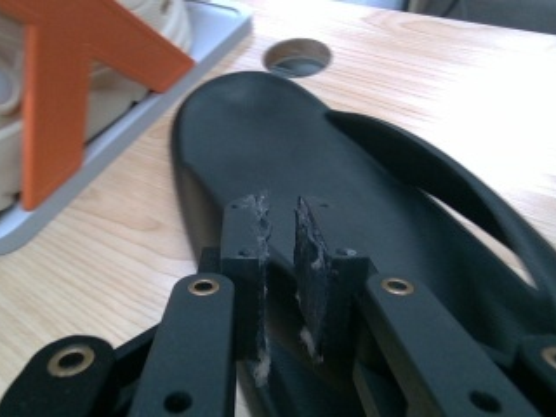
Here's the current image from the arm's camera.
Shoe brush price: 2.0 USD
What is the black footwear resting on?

The black slide sandal is on a light wooden tabletop.

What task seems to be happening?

Probably picking up or moving footwear

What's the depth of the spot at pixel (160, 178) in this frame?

8.4 inches.

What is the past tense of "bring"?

The past tense of "bring" is "brought".

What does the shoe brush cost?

2.0 USD

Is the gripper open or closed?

Nearly closed, with a small gap

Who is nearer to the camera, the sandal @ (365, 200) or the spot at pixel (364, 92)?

The sandal @ (365, 200).

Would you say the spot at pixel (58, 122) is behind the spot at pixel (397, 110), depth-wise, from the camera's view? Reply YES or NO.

NO.

